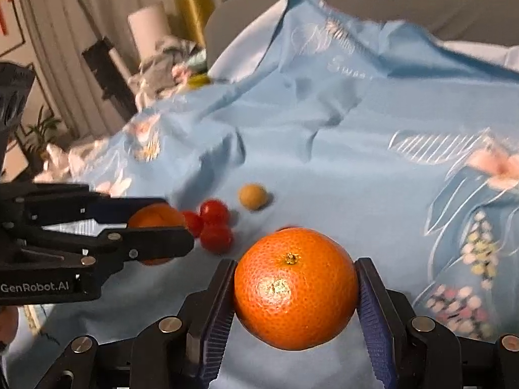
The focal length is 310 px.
Let's figure out how wide the bright orange mandarin near (x=296, y=289) is. (Unit: inches) Tell me briefly. I'd say 1.7 in.
